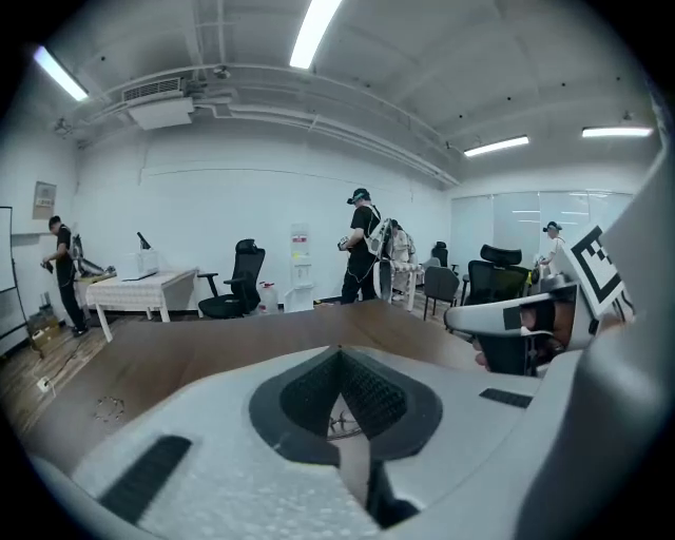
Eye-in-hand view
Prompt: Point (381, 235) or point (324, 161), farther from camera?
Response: Point (324, 161) is farther.

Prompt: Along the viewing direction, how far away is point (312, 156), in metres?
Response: It's roughly 2.20 m from the lens.

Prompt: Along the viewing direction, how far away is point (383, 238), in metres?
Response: I'd say 1.49 m.

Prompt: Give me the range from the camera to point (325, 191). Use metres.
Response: The camera is 2.35 m from point (325, 191).

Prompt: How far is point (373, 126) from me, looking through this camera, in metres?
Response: Close to 2.24 m.

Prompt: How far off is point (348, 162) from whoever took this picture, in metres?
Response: Maybe 2.45 m.

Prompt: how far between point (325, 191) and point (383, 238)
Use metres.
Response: Approximately 1.40 m.

